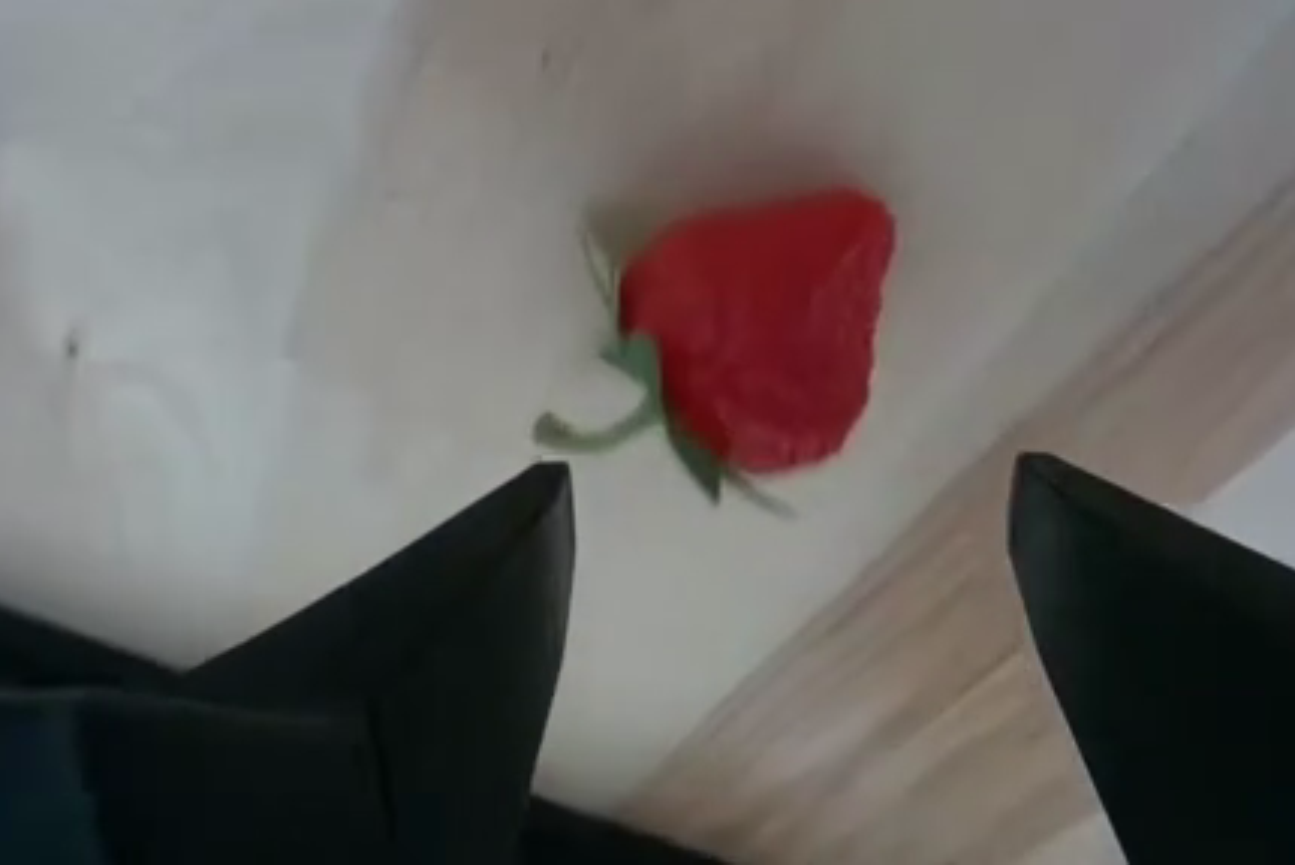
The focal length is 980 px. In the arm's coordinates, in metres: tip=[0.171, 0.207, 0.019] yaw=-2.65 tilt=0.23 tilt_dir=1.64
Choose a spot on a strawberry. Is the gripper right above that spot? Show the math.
Strawberry: at (751, 287)
Spot straight below the gripper: (787, 485)
Error right in the picture ≈ -0.005 m
Error up in the picture ≈ 0.022 m
Picture right, in the arm's axes = (cos(yaw), sin(yaw)) = (cos(-2.65), sin(-2.65)) = (-0.882, -0.472)
Picture up, in the arm's axes = (-sin(yaw), cos(yaw)) = (0.472, -0.882)
Move = error right × picture right + error up × picture up = -0.005 × (-0.882, -0.472) + 0.022 × (0.472, -0.882) = (0.015, -0.017) m
Goal = tip + move = (0.171, 0.207) + (0.015, -0.017) = (0.186, 0.190) m
Distance to move = √(0.015² + (-0.017)²) = 0.023 m
Lined up (within 0.02 m)? 0.023 ≥ 0.02, so no
